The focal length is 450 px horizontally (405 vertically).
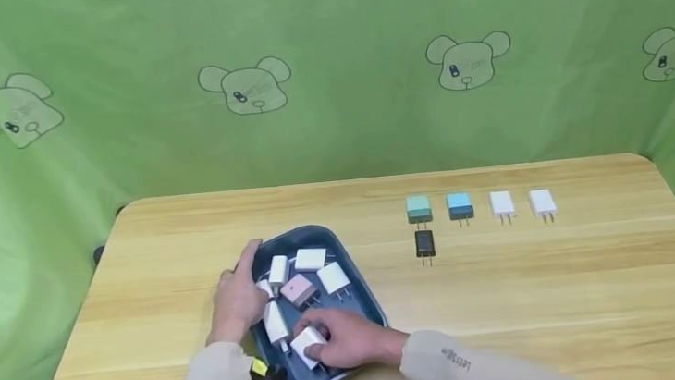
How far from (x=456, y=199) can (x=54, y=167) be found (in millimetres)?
628

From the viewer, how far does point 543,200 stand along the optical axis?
756mm

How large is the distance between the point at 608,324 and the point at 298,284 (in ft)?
1.500

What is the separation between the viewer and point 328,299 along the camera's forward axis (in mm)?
719

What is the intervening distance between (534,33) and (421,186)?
358 mm

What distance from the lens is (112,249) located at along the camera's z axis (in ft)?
2.716

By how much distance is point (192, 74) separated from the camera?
1.996ft

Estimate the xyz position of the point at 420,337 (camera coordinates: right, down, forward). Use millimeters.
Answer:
(93, 178, 515)

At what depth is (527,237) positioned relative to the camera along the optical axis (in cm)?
73.5

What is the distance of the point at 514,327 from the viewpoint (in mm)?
648

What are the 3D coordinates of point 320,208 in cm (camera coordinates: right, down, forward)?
(-2.7, 3.4, 81.8)

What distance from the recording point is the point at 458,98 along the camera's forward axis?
671mm

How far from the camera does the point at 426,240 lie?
0.754 m

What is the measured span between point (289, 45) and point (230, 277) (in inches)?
14.61

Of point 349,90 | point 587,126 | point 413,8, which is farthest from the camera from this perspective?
point 587,126

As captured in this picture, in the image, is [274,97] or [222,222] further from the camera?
[222,222]

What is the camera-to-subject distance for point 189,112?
0.679 m

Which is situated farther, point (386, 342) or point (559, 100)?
point (559, 100)

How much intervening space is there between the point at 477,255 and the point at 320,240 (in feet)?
0.844

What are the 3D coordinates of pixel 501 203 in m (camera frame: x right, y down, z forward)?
(0.286, 0.027, 0.762)

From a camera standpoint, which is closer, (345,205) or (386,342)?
(386,342)

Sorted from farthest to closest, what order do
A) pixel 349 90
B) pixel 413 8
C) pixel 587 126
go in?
pixel 587 126
pixel 349 90
pixel 413 8

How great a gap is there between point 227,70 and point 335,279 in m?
0.380
